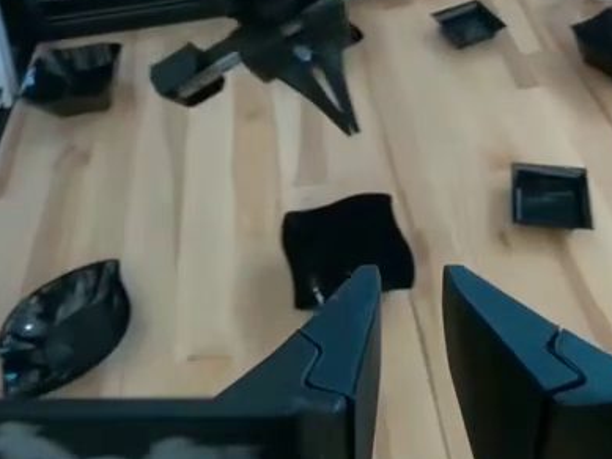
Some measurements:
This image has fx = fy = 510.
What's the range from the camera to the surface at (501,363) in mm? 71mm.
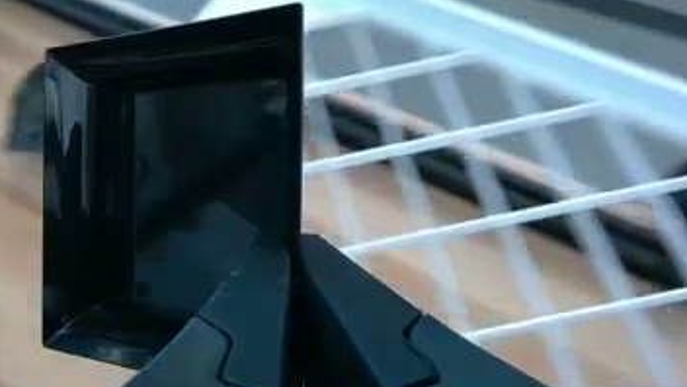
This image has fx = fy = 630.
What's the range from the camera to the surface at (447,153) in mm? 400mm.
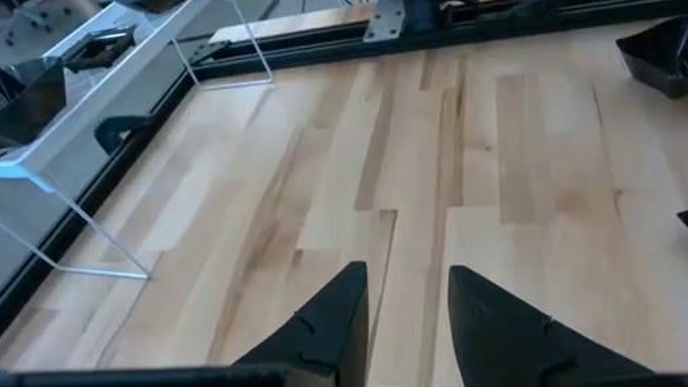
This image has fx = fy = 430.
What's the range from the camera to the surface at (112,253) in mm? 460mm.
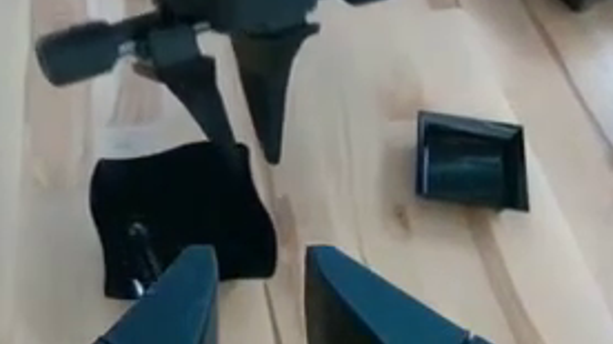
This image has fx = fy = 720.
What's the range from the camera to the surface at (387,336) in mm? 78mm.
